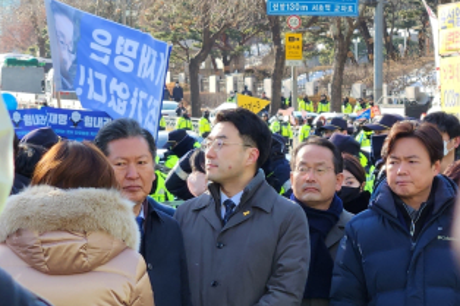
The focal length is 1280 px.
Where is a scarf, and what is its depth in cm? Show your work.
Position in the image: (320, 248)
Opposite edges: (317, 297), (334, 195)
Apparent span = √((334 − 317)² + (297 − 195)²) = 103 px
Physical span ≈ 38.5 cm
Depth = focal length × physical span / apparent span = 1280 × 38.5 / 103 = 478.4 cm
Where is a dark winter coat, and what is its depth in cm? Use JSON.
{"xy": [248, 297], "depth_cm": 446.7}
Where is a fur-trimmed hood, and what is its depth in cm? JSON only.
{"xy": [68, 227], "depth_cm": 362.5}
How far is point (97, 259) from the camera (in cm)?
365.1
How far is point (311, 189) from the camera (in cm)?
495.7
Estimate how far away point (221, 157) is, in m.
4.72
